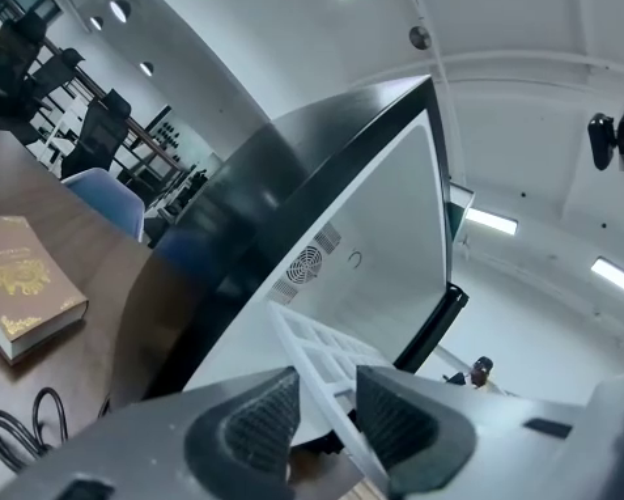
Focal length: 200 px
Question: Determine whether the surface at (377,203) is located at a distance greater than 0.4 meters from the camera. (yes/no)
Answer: no

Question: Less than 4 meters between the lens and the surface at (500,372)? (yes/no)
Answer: yes

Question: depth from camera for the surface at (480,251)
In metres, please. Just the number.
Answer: 2.61

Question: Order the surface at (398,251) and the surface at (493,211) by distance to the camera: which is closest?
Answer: surface at (398,251)

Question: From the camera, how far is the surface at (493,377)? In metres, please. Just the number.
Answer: 1.72

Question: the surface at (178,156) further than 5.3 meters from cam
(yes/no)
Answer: no

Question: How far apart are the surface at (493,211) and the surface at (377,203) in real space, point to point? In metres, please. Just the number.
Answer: 3.13

